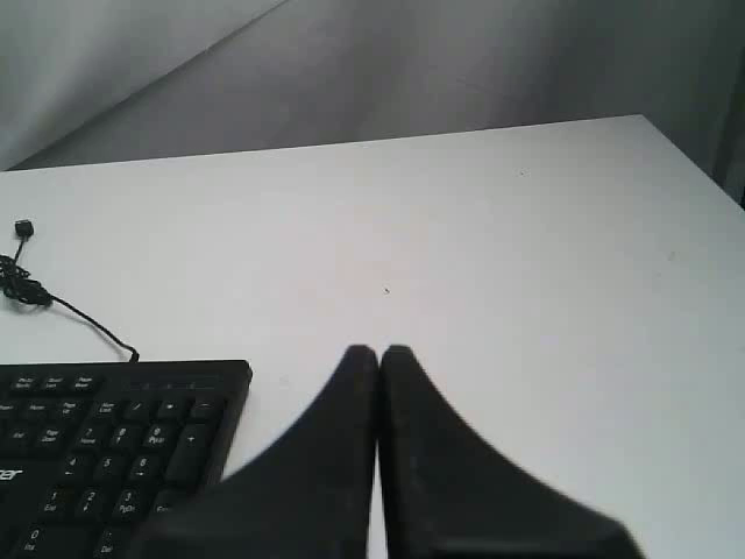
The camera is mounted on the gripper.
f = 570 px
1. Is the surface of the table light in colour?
Yes, the surface of the table is white.
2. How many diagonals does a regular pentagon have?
A regular pentagon has five diagonals.
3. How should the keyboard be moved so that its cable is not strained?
Lift it gently, keeping the cable slack
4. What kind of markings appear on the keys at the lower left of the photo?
White printed numbers and letters
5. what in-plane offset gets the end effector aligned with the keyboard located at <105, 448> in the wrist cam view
Aiming the tool tip at the keyboard located at <105, 448> without moving forward requires 14.2 centimetres left and 13.1 centimetres down.
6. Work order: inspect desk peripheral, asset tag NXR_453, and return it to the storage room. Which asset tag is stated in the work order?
NXR_453
